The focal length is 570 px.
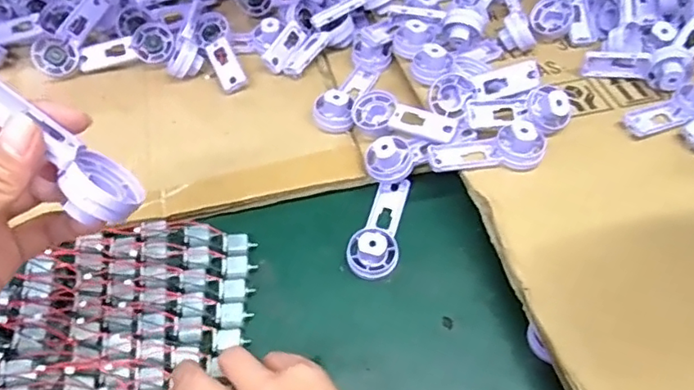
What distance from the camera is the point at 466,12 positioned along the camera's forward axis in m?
0.539

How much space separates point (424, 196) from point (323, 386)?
20.2 cm

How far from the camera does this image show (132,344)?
40.0 cm

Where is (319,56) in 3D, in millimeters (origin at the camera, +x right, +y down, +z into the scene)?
(-28, -140, 581)

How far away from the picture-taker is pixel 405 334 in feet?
1.397

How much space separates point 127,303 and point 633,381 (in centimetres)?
34.9

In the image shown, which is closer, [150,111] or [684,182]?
[684,182]

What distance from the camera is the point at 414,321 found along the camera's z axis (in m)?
0.431

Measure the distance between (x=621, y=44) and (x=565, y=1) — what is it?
75 millimetres

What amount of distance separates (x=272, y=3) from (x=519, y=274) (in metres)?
0.394

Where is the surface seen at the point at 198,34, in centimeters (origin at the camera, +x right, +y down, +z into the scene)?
(-15.0, -16.3, 57.8)

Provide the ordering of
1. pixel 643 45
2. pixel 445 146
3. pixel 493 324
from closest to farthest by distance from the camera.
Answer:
pixel 493 324, pixel 445 146, pixel 643 45

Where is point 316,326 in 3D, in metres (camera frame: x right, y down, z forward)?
(-0.023, 0.099, 0.429)

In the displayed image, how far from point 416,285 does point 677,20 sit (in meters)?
0.374

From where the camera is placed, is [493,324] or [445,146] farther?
[445,146]

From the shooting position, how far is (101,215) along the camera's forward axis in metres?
0.274

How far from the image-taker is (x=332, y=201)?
0.487m

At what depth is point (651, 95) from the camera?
0.522m

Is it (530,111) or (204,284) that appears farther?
(530,111)

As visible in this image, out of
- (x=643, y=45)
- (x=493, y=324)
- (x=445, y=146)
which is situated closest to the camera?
(x=493, y=324)

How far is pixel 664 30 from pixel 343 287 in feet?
1.277

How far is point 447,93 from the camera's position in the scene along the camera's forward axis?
50.6 centimetres

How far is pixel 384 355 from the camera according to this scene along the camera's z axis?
0.418 meters
